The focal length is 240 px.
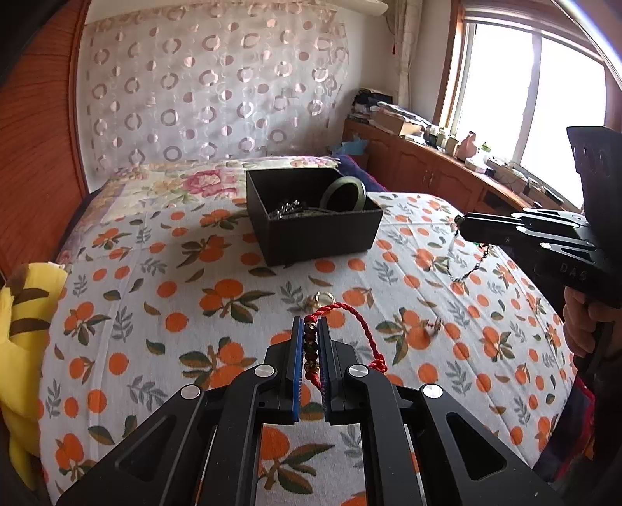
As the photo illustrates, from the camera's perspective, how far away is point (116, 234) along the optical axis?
0.247 meters

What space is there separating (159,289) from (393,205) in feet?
1.231

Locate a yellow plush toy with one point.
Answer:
(23, 323)

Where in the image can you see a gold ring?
[323, 298]

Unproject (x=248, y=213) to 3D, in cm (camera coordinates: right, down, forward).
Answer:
(-8.4, -6.9, 31.1)

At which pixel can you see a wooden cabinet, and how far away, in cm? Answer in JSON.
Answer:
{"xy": [428, 171], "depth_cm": 137.3}

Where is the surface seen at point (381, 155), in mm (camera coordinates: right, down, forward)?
(576, -884, 1736)

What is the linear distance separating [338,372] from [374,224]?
0.202m

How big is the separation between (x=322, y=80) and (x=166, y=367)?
2.281 metres

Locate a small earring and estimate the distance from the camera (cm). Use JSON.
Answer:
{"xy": [434, 325], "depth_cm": 20.9}

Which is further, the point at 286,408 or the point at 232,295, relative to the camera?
the point at 232,295

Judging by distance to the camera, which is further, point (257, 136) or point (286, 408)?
point (257, 136)

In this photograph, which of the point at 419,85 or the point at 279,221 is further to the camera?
the point at 419,85

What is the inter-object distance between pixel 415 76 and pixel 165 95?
7.024 feet

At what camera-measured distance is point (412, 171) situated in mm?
1495

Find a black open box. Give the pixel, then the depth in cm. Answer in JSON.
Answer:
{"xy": [311, 222], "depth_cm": 22.1}

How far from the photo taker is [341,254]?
0.888 feet

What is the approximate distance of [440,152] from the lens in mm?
1375

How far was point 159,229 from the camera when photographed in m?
0.266

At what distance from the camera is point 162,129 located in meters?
1.427

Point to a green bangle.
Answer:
(344, 193)

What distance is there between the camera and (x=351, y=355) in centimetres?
9.0

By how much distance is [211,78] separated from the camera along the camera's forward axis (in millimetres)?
1328
